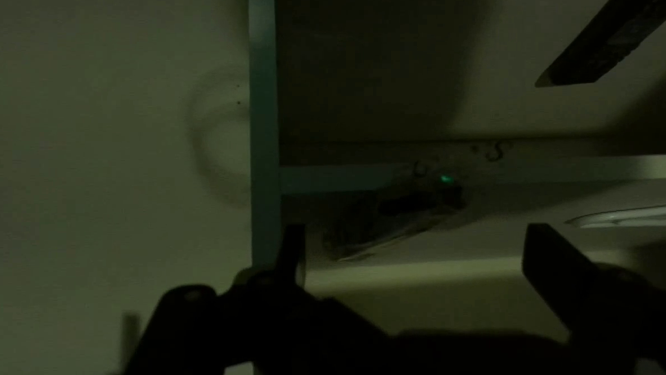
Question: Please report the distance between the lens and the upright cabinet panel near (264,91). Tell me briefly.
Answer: It's 17.9 cm away.

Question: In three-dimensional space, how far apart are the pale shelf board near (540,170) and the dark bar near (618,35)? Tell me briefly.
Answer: Just about 24.6 cm.

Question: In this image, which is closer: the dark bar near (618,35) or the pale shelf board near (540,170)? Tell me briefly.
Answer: The pale shelf board is closest.

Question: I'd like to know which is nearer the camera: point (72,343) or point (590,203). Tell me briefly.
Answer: Point (590,203) is nearer.

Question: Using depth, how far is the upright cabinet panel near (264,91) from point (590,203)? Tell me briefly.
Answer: Estimated: 21.3 cm.

